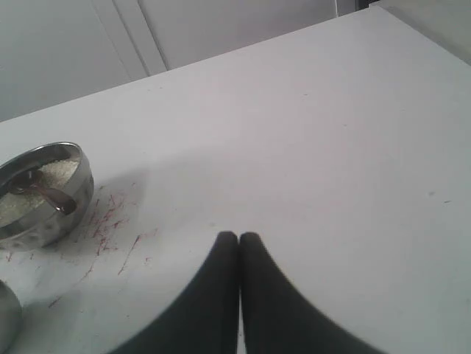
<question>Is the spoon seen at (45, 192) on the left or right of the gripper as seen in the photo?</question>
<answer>Left, judging by the image.</answer>
